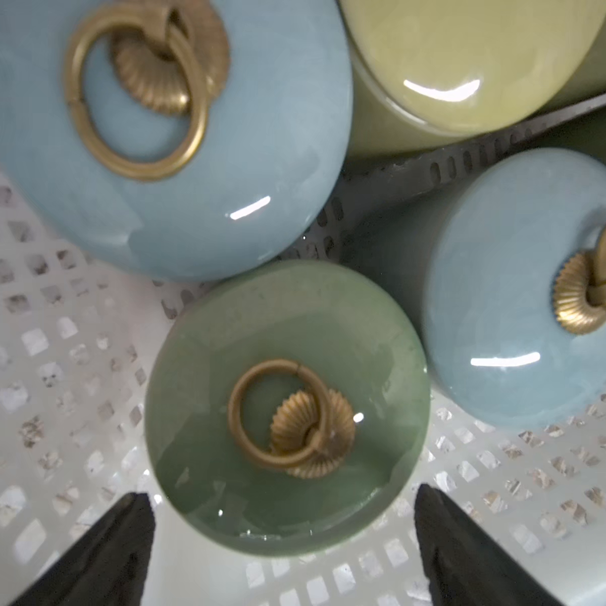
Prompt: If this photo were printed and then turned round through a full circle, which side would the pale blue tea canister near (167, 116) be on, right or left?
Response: Left

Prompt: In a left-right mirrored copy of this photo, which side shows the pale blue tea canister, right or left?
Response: Right

